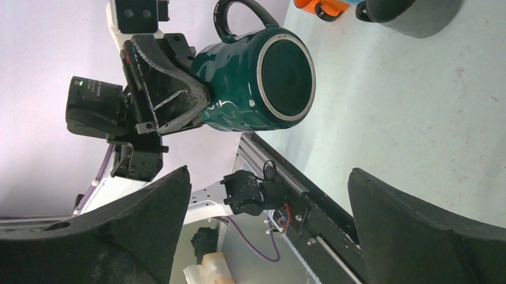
Looking at a see-through print of this image from behind, is the teal mug @ column 255, row 67 to the left or right of the dark cup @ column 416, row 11? right
A horizontal scan of the image sees the teal mug @ column 255, row 67 before the dark cup. At which edge, right or left, does the scan finish? right
Does the teal mug @ column 255, row 67 fall short of being as close to the camera as the orange mug @ column 311, row 0? no
Suppose the gripper picks items starting from the bottom of the frame and working up. Which of the teal mug @ column 255, row 67 or the orange mug @ column 311, row 0 does it pick first? the teal mug
